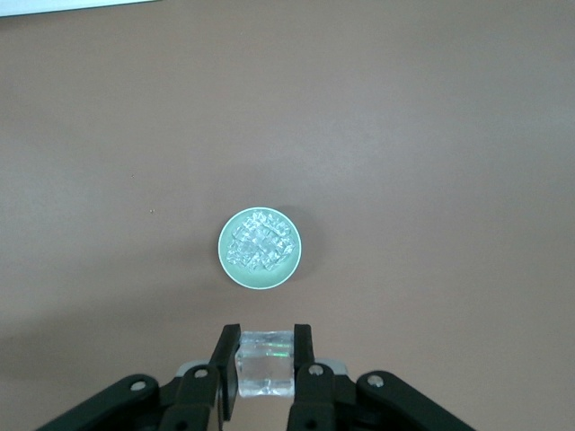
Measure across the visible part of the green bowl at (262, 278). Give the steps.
Physical size ~ 13.5 cm
Edges: (218, 248), (301, 248)
Size in the image = 301 - 218 = 83 px
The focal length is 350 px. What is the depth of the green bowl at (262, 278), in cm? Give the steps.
Depth = focal length * physical size / size in the image = 350 * 13.5 / 83 = 56.9 cm
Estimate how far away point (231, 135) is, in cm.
59.9
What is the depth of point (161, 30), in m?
0.58
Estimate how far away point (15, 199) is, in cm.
60.3
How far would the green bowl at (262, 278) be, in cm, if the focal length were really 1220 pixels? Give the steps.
Depth = focal length * physical size / size in the image = 1220 * 13.5 / 83 = 198.4 cm
